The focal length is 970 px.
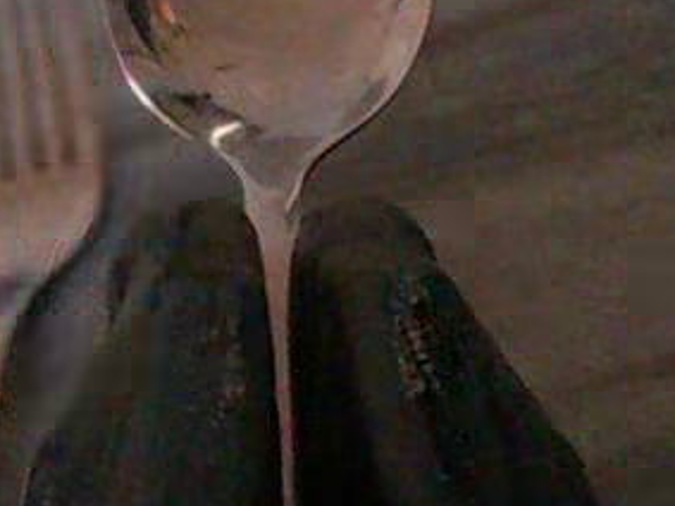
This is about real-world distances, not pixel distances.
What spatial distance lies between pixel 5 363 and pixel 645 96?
0.089 meters

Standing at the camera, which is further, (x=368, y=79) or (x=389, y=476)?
(x=368, y=79)

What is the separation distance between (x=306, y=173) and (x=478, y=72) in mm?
34

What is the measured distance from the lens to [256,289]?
0.081 meters

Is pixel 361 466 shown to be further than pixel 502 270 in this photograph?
No

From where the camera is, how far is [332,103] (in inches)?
4.65

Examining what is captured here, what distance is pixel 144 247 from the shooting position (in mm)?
91

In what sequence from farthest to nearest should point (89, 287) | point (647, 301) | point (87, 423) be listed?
point (89, 287) > point (647, 301) > point (87, 423)

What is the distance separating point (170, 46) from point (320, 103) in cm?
2.0

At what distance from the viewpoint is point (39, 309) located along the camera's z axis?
0.130 metres

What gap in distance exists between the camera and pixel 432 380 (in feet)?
0.236

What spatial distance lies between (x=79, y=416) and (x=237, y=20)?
6.5 centimetres

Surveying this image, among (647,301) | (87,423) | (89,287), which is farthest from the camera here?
(89,287)

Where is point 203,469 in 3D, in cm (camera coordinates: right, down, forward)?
(-0.9, 1.4, 6.1)

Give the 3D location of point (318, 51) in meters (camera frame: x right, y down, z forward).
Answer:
(-0.003, -0.025, 0.118)

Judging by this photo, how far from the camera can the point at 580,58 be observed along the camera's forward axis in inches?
5.28

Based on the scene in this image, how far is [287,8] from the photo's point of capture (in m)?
0.117

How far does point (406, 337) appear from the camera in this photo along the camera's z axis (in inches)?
2.95

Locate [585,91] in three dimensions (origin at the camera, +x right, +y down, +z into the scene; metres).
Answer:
(0.031, -0.021, 0.130)

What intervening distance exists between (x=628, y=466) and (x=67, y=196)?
3.40 inches

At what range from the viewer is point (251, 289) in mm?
80

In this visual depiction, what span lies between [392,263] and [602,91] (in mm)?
57
